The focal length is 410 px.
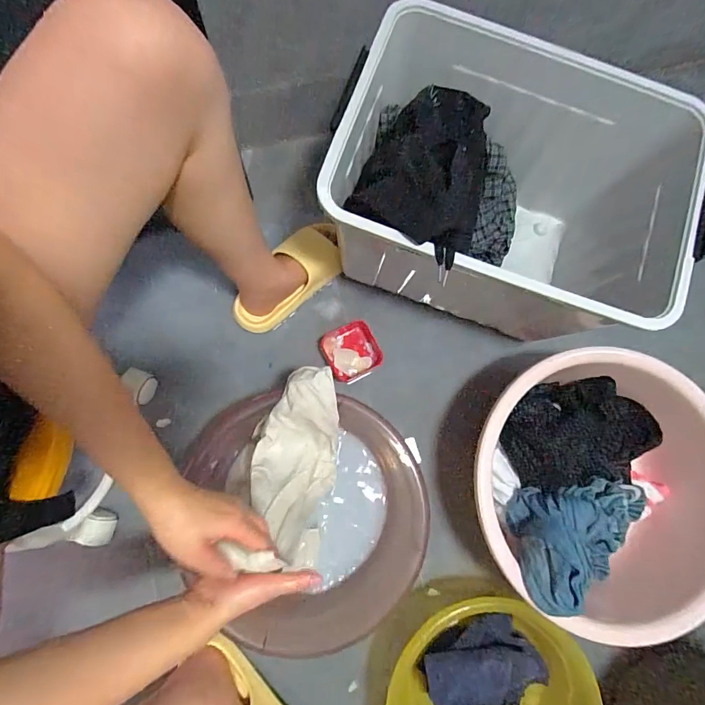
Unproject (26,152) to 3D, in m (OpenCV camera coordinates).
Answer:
(-0.271, -0.166, 0.345)

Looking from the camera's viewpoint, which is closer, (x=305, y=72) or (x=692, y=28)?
(x=305, y=72)

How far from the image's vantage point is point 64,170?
36.4 centimetres

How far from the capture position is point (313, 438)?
607mm

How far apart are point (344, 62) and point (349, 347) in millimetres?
456

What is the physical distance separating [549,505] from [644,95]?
0.560 meters

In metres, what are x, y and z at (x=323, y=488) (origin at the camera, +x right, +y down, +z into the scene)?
(-0.044, 0.207, 0.631)

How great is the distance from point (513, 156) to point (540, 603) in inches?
26.35

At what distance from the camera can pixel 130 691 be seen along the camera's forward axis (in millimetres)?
336

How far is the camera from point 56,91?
323 millimetres

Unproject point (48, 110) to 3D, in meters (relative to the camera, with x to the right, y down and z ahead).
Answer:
(-0.243, -0.193, 0.332)

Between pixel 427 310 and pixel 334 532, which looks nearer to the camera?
pixel 334 532

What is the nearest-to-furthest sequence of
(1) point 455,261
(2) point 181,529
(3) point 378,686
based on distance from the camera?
(2) point 181,529 → (1) point 455,261 → (3) point 378,686

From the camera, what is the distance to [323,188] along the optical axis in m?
0.477

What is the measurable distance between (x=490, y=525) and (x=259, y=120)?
0.778 m

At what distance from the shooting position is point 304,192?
0.801m

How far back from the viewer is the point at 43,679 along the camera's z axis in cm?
30.8

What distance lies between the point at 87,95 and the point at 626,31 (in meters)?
0.916

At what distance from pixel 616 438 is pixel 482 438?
0.705ft

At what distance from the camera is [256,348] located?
731 mm

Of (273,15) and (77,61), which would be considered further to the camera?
(273,15)

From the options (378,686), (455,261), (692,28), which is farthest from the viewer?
(692,28)

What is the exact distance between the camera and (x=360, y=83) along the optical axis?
49.5 cm
